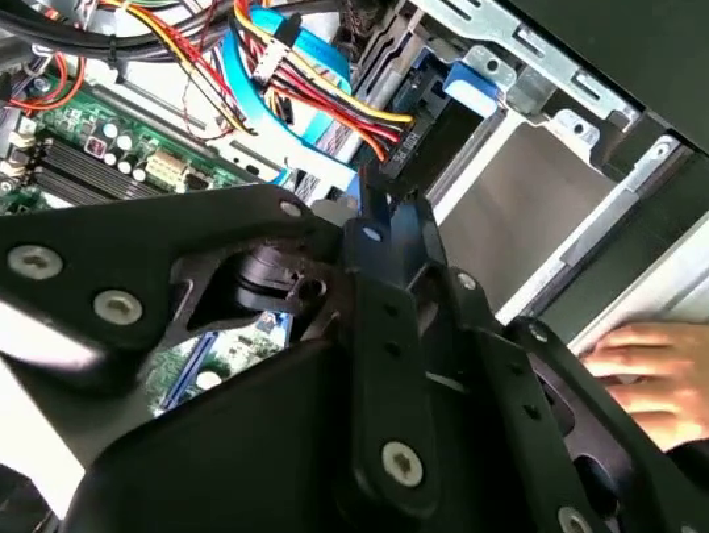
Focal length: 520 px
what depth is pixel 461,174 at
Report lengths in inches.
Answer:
approximately 6.9 in
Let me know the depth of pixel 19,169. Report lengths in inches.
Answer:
approximately 11.7 in
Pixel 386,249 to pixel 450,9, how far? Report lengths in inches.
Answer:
approximately 2.7 in
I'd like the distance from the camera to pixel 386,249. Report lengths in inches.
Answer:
approximately 4.7 in
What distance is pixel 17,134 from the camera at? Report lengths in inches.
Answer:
approximately 11.2 in
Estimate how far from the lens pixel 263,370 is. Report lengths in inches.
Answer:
approximately 3.1 in
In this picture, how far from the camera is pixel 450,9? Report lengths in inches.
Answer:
approximately 5.3 in
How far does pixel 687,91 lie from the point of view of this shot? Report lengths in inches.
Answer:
approximately 5.6 in
